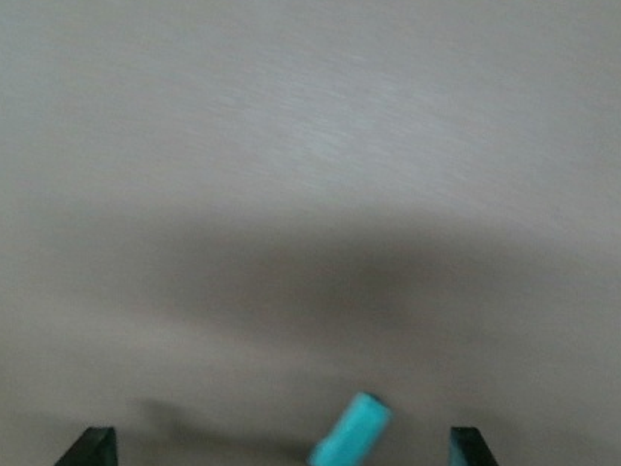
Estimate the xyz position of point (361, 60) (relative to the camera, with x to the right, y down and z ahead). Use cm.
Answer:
(1.5, -5.0, 16.5)

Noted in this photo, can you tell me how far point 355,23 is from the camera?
0.164 metres

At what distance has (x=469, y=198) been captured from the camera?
165 mm

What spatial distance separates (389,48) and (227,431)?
0.404 feet

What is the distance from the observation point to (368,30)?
0.538ft

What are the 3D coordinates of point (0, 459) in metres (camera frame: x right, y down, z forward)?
(-0.097, 0.071, 0.183)

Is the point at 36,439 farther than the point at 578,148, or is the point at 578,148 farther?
the point at 36,439

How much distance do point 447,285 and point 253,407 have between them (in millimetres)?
68

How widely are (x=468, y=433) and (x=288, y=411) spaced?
55 mm

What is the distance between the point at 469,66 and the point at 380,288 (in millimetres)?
69

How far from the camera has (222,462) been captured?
0.177 metres

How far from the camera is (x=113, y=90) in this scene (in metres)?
0.172

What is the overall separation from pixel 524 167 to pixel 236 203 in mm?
84

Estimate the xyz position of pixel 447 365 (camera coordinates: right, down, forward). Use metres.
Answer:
(0.040, 0.039, 0.169)

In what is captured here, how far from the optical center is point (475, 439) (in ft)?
0.459

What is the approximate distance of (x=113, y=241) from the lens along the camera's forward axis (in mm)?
175

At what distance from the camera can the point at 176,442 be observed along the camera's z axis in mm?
178

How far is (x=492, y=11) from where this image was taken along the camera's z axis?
0.160m

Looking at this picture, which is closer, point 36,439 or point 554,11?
point 554,11

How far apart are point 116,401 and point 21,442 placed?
0.034 m
